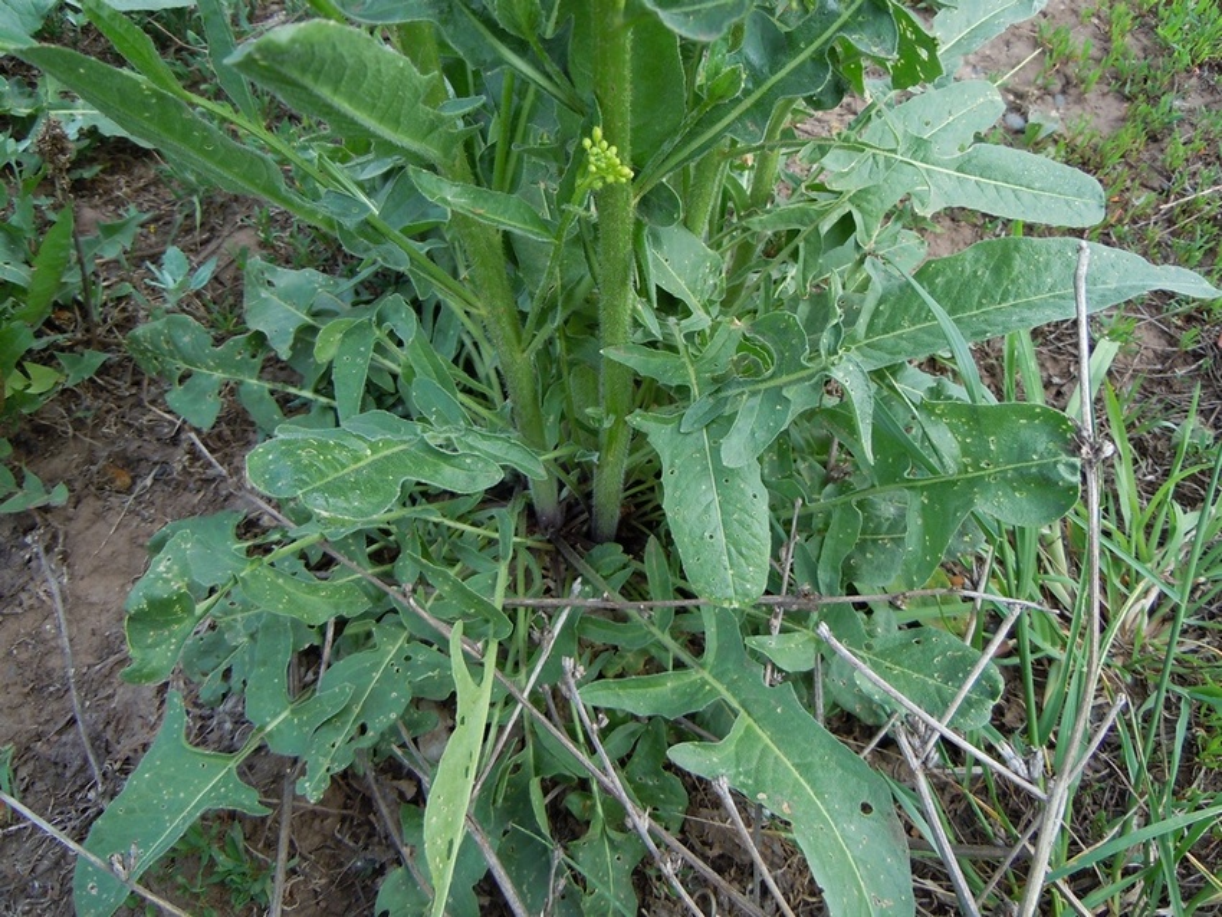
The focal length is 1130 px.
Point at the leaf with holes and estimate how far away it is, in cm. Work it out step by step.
Pixel: (953, 164)
Opposite edges: (833, 150), (1100, 187)
Span in pixels = √((1100 − 833)² + (187 − 150)²) = 270 px
True span ≈ 13.8 cm
Depth = focal length × true span / span in pixels = 1130 × 13.8 / 270 = 57.8 cm
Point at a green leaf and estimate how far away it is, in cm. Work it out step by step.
Pixel: (170, 127)
Opposite edges: (20, 49), (325, 219)
Span in pixels = √((325 − 20)² + (219 − 49)²) = 349 px
True span ≈ 13.5 cm
Depth = focal length × true span / span in pixels = 1130 × 13.5 / 349 = 43.7 cm
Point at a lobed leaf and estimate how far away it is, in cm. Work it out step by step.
Pixel: (712, 510)
Opposite edges: (673, 417), (751, 601)
Span in pixels = √((751 − 673)² + (601 − 417)²) = 200 px
True span ≈ 8.9 cm
Depth = focal length × true span / span in pixels = 1130 × 8.9 / 200 = 50.3 cm
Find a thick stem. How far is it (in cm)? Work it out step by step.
Pixel: (493, 295)
Opposite edges: (416, 23), (558, 523)
Span in pixels = √((558 − 416)² + (523 − 23)²) = 520 px
True span ≈ 25.2 cm
Depth = focal length × true span / span in pixels = 1130 × 25.2 / 520 = 54.8 cm
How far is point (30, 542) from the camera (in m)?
0.682
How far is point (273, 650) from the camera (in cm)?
55.6
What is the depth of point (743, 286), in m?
0.665
